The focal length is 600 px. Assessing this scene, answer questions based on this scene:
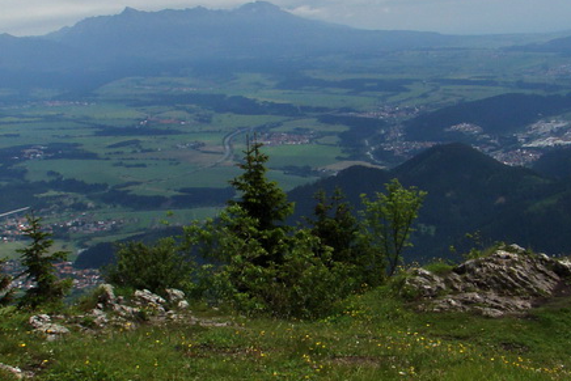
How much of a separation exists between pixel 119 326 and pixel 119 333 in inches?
30.3

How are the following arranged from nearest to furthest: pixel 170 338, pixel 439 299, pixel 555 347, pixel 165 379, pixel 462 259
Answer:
pixel 165 379
pixel 170 338
pixel 555 347
pixel 439 299
pixel 462 259

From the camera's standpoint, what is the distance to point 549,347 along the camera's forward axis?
21.3 m

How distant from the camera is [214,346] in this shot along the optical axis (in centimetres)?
1775

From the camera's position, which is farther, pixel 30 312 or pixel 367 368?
pixel 30 312

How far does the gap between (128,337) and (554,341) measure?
50.8 ft

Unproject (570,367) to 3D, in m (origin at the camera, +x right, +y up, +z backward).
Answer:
(8.70, -5.43, -17.98)

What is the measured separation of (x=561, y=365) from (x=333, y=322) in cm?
852

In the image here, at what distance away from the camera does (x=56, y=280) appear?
41462 millimetres

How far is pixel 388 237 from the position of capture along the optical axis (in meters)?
44.2

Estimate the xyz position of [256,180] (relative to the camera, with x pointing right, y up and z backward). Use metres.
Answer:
(-1.93, 0.58, -40.51)

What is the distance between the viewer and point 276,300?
25331mm

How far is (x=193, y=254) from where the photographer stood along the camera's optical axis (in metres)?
49.8

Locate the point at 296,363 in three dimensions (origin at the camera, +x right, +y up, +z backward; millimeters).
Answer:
(315, -4768, -16262)

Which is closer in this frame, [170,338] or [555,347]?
[170,338]

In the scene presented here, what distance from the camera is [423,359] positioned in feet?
54.3

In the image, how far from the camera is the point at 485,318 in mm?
24061

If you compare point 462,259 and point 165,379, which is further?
point 462,259

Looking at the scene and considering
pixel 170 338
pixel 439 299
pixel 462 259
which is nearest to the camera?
pixel 170 338

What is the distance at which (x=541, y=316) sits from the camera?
2436 cm

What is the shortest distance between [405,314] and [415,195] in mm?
19803

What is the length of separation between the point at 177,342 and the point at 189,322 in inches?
101

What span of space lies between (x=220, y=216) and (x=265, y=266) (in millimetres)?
5126
